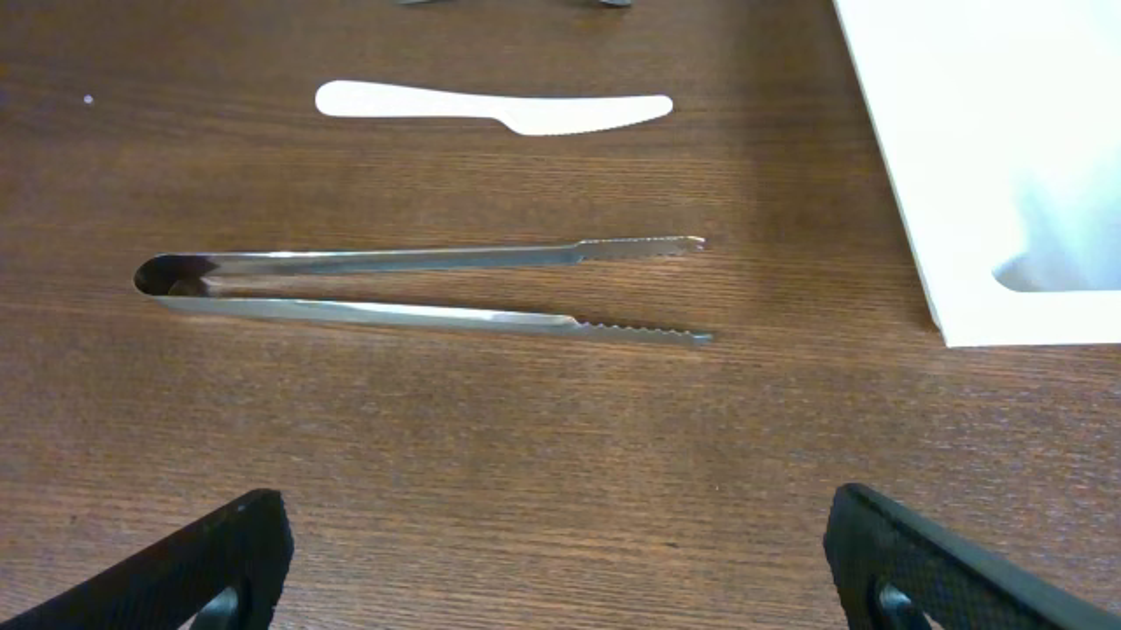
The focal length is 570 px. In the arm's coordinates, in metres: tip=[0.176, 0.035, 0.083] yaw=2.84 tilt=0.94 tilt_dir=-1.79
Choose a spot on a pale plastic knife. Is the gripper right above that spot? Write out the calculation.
Pale plastic knife: pixel (352, 98)
Spot straight below the gripper: (588, 560)
Error right in the picture ≈ -0.117 m
Error up in the picture ≈ 0.214 m
Picture right, in the arm's axes = (cos(yaw), sin(yaw)) = (cos(2.84), sin(2.84)) = (-0.955, 0.297)
Picture up, in the arm's axes = (-sin(yaw), cos(yaw)) = (-0.297, -0.955)
Move = error right · picture right + error up · picture up = -0.117 · (-0.955, 0.297) + 0.214 · (-0.297, -0.955) = (0.048, -0.239) m
New position = tip + move = (0.176, 0.035) + (0.048, -0.239) = (0.224, -0.204) m
Distance to move = √(0.048² + (-0.239)²) = 0.244 m
Lined up (within 0.02 m)? 0.244 ≥ 0.02, so no
